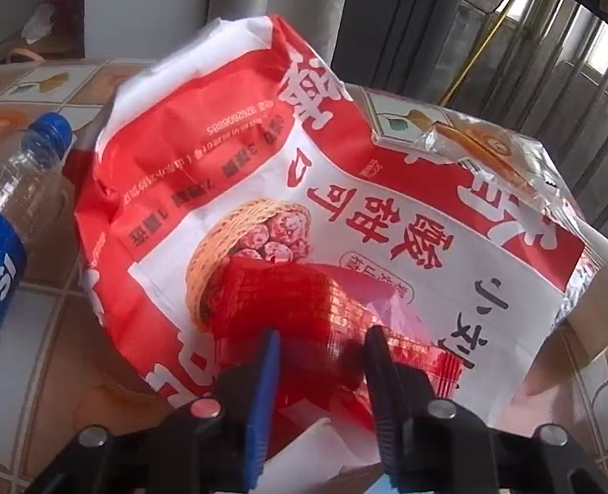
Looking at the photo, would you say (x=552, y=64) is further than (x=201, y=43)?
Yes

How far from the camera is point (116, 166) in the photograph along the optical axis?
10.6cm

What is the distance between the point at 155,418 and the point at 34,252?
0.115m

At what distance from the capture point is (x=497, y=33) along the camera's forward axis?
1.151 m

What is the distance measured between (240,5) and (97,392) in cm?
65.3

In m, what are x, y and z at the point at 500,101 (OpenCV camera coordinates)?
(0.815, -0.612, 1.319)

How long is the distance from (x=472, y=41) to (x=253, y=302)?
4.953 feet

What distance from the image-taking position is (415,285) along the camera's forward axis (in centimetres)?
14.9

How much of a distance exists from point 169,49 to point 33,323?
699 mm

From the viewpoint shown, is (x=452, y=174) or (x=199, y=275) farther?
(x=452, y=174)

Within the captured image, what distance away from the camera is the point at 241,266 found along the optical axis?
0.133 meters

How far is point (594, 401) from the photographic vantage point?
0.562ft

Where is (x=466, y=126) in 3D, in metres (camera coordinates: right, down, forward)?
(0.189, -0.141, 0.391)

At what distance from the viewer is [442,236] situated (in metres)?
0.155

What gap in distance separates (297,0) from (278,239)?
645 millimetres

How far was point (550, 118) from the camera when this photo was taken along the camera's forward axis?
1.044m

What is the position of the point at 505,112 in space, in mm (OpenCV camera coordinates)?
(819, -551, 1293)

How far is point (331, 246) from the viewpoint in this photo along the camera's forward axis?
15.8cm

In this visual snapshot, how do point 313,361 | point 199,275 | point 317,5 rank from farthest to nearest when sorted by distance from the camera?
point 317,5 → point 199,275 → point 313,361

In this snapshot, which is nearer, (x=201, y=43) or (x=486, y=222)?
(x=201, y=43)

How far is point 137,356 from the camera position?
11.8 cm

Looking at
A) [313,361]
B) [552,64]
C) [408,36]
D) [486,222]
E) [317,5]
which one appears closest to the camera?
[313,361]

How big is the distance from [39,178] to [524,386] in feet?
0.922
